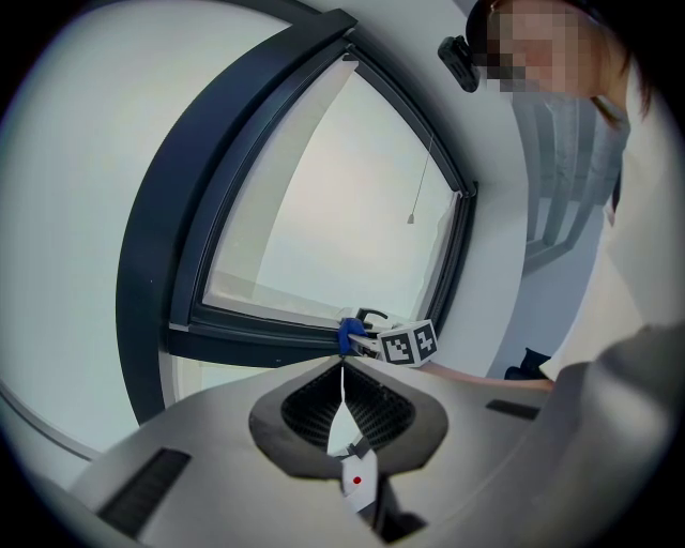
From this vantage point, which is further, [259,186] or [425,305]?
[425,305]

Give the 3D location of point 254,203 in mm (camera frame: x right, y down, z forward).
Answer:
(-170, -140, 280)

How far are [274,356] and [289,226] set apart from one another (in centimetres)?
27.4

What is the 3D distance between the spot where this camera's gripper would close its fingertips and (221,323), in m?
0.248

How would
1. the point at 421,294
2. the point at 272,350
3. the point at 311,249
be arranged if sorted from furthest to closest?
the point at 421,294
the point at 311,249
the point at 272,350

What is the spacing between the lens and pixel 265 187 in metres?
0.284

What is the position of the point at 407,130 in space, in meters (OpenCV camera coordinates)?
(0.240, -0.527, 0.444)

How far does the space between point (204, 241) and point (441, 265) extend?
0.809 metres

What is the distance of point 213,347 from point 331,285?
0.291 metres

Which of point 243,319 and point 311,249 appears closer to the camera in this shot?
point 243,319

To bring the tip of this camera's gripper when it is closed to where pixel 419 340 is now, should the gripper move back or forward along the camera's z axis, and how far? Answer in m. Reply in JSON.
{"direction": "forward", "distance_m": 0.129}

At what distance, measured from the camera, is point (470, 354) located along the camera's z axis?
20.16 inches

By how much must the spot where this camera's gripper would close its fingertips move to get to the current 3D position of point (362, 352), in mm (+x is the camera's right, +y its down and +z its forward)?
(38, 113, 215)

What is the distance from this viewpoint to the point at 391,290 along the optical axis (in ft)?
1.803

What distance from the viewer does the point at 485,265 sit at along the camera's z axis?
56.2 cm

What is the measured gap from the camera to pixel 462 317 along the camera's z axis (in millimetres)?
583

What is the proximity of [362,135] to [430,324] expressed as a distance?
0.501 meters

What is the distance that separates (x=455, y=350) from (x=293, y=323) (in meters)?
0.664

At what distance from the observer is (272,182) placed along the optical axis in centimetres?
28.8

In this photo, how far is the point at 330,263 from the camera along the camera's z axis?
0.402 m

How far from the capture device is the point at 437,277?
0.671 m

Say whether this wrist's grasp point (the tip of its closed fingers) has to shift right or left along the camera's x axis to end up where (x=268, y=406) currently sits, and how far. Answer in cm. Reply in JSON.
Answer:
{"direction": "left", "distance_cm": 3.8}

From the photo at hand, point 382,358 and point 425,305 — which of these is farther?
point 425,305

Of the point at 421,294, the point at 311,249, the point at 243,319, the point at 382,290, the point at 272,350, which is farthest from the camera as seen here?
the point at 421,294

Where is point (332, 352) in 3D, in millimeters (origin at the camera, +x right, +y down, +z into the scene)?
(-21, 186, 365)

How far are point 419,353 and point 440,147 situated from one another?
2.228 feet

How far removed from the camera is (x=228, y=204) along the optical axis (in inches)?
8.47
